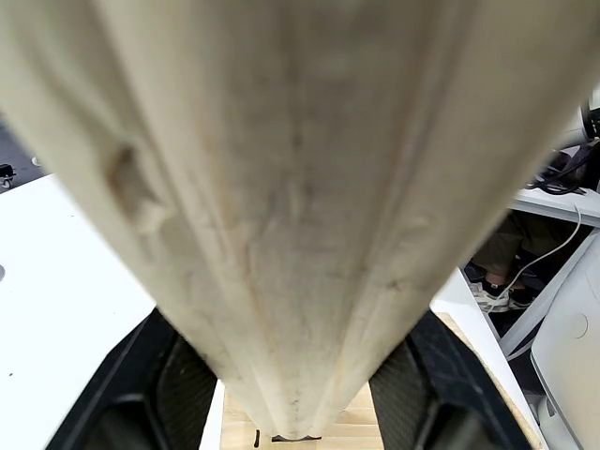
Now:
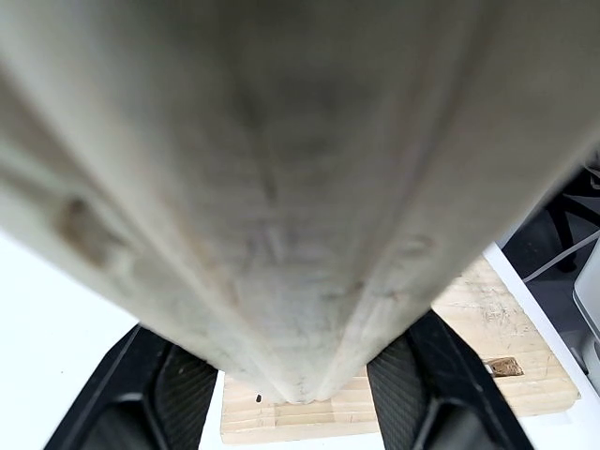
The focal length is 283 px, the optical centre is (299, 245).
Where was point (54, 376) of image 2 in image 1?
[104, 342]
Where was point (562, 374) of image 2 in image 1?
hidden
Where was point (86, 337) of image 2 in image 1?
[133, 319]
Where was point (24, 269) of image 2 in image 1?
[96, 262]
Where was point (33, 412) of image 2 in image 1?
[81, 364]
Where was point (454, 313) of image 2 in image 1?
hidden
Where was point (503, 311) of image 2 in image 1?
hidden
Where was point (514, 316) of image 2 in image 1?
hidden
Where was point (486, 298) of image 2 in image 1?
hidden
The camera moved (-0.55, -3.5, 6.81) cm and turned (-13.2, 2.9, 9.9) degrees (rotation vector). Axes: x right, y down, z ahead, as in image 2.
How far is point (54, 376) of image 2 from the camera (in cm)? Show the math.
In image 1: (104, 342)
Lens distortion: small
Without the rotation = (104, 342) rotated by (13.2, -2.9, -9.9) degrees = (109, 307)
Shift in y = 307 − 376 = -69 px
Pixels from centre = 307 − 245 = 62 px
Depth = (focal length × move down − pixels from centre × move ahead) / shift = (283 × (-3.5) − 62 × 6.81) / (-69) = (-990.5 − 422.22) / (-69) = -1412.72 / (-69) = 20.5 cm
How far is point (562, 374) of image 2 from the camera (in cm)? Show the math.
In image 1: hidden, so can't triangulate
Depth by eye ≈ 20.4 cm
